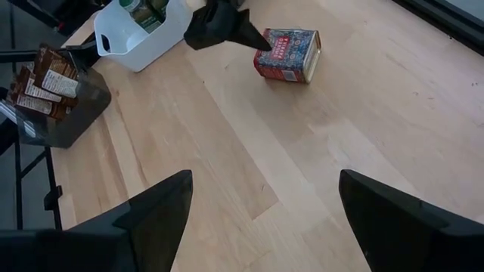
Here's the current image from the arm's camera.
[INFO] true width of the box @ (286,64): 9 cm.
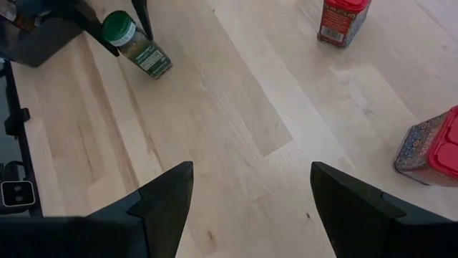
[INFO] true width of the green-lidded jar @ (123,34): 4 cm.
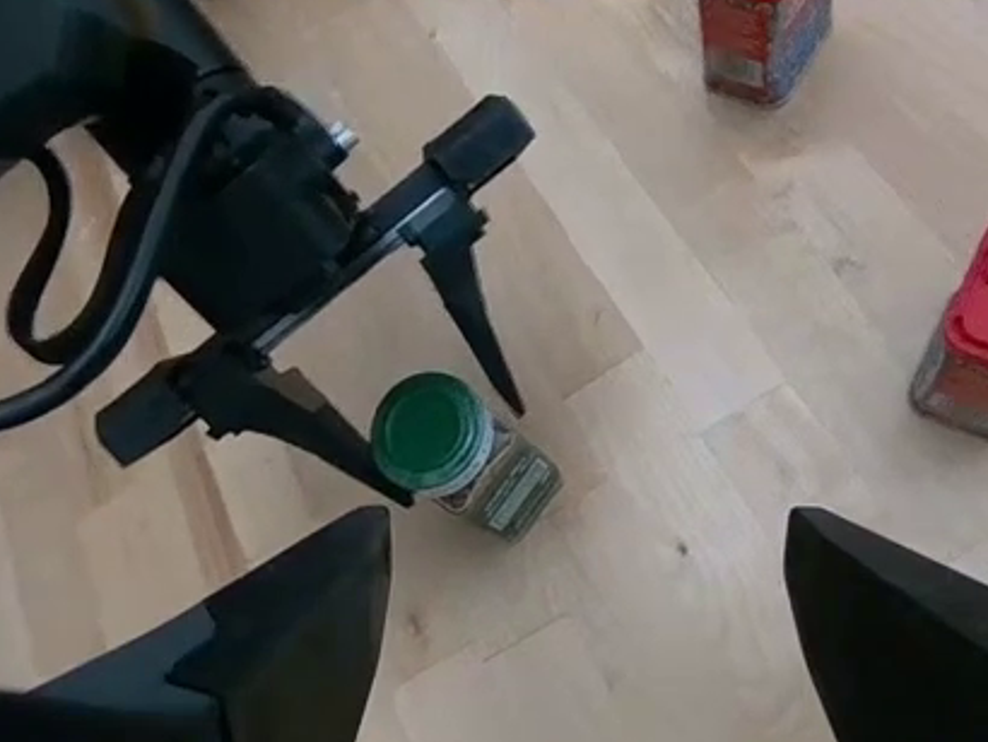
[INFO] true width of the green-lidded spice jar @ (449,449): 4 cm.
